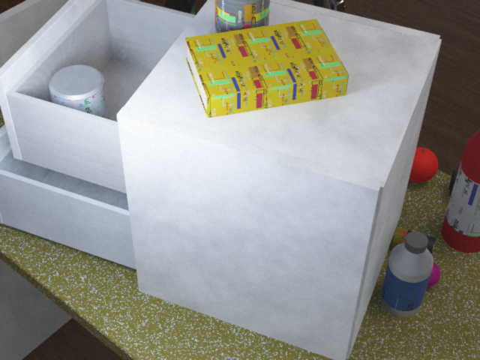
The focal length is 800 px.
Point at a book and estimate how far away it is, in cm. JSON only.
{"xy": [265, 67], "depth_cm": 96.5}
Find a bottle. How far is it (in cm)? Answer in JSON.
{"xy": [407, 276], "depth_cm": 110.5}
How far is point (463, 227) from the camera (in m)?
1.224
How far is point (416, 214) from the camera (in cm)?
131.4
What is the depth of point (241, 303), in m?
1.115
